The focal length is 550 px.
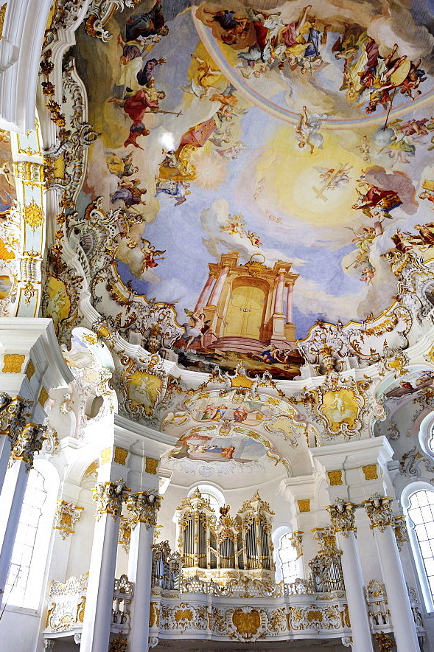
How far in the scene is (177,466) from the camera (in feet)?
74.4

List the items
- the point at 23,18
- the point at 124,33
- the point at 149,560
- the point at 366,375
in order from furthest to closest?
the point at 366,375
the point at 149,560
the point at 124,33
the point at 23,18

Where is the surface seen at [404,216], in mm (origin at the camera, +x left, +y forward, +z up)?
(-5749, 16870, 3363)

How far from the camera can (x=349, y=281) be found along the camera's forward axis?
18.4 m

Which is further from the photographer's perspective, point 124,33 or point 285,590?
point 285,590

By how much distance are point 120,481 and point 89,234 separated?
6.88 m

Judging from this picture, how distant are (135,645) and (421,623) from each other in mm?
8963

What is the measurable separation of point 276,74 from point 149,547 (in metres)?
13.2

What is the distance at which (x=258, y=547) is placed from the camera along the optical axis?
1853cm

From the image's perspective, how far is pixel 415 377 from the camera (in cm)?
1791

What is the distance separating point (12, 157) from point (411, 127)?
417 inches

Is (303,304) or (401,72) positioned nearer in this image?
(401,72)

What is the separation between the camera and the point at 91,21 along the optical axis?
1153 cm

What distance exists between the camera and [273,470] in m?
22.8

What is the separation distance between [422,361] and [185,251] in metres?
8.19

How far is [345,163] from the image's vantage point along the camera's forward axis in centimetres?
1627

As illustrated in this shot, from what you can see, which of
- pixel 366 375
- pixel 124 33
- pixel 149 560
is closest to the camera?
pixel 124 33

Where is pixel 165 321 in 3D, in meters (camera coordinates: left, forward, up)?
(1.71, 18.20, 0.16)

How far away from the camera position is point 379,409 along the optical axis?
1780cm

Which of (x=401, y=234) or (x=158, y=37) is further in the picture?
(x=401, y=234)

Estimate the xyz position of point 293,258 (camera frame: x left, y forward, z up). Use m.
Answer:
(-2.54, 18.23, 2.24)

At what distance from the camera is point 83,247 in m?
15.2

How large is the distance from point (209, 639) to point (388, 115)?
1583 centimetres
